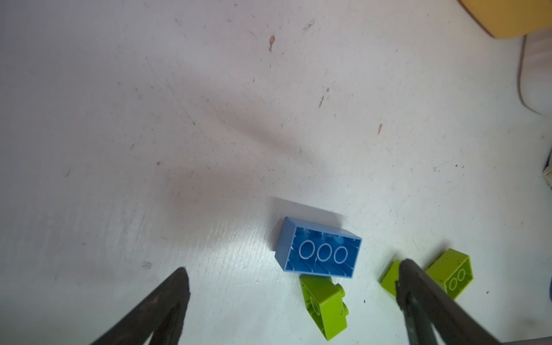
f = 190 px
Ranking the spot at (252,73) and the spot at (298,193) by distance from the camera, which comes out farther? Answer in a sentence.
Of the spot at (252,73) and the spot at (298,193), the more distant from the viewpoint is the spot at (298,193).
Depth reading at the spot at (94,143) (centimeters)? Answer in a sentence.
The range from the camera to the spot at (94,143) is 11.0 cm.
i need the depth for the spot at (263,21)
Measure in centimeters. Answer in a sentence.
Looking through the camera, the spot at (263,21) is about 13.8 cm away.
